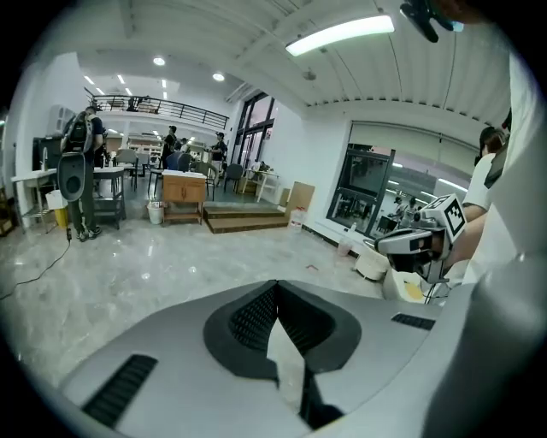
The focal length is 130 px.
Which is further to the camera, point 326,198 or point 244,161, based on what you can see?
point 244,161

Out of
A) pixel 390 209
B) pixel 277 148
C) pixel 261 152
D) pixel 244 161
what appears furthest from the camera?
pixel 244 161

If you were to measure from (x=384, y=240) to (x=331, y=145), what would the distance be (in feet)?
9.397

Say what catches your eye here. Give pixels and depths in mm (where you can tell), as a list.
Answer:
- wooden desk [185,187]: 1536 mm
- railed balcony [163,108]
- long light [340,35]

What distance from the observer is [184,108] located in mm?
4130

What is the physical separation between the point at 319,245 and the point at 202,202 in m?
2.076

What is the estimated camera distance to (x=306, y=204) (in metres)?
2.855

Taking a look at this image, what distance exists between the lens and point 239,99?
5.352 meters

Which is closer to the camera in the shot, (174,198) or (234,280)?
(234,280)

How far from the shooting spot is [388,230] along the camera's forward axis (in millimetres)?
1952

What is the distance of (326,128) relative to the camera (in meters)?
2.418

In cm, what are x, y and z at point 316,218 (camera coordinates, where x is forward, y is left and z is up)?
(268.4, -90.5, -7.7)

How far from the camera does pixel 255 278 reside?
1.178 metres

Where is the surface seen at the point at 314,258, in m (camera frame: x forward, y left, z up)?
(1.772, -0.588, -0.636)

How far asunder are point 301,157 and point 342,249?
225.5 cm

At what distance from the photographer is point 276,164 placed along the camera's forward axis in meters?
3.576

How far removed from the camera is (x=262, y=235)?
2.091m

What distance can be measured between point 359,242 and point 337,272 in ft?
2.695
